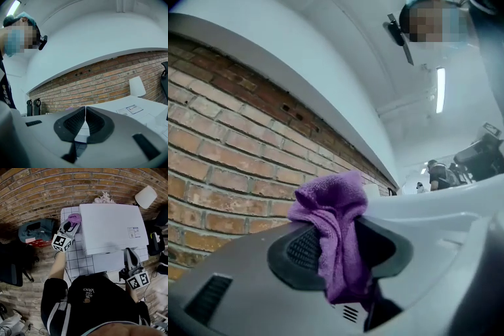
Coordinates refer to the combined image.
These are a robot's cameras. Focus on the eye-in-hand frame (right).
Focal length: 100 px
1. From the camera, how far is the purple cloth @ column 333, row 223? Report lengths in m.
0.080
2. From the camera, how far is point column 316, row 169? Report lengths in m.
0.464
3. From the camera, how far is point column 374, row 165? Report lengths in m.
1.229
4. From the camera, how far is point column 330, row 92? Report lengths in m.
0.444
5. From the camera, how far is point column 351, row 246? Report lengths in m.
0.076
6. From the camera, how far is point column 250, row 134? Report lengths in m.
0.258
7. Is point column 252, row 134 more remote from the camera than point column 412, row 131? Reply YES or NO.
NO
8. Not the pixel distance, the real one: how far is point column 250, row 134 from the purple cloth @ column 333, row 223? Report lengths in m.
0.364
